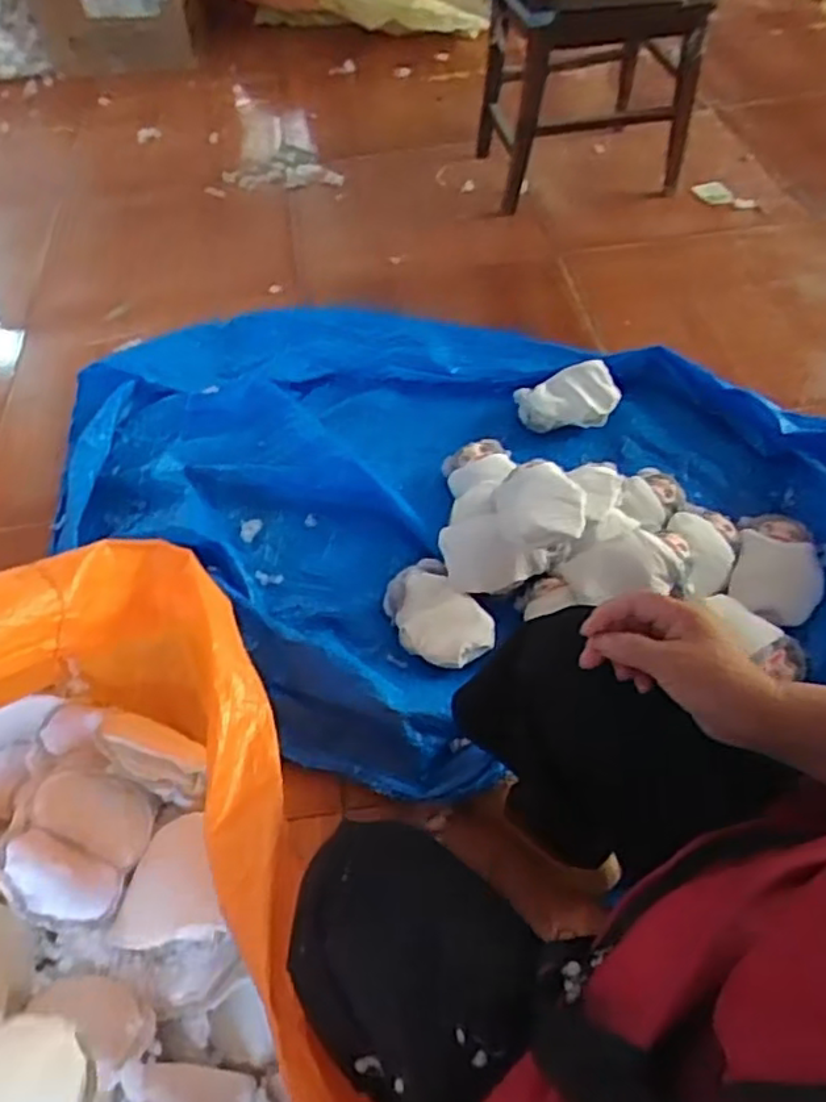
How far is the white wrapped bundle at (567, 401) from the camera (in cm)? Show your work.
Edge pixels: (518, 419), (616, 385)
Physical size: about 18.8 cm
Size in the image = sqrt((616 - 518)^2 + (419 - 385)^2) = 104 px
Focal length: about 780 px
Depth = focal length * physical size / size in the image = 780 * 18.8 / 104 = 141.0 cm
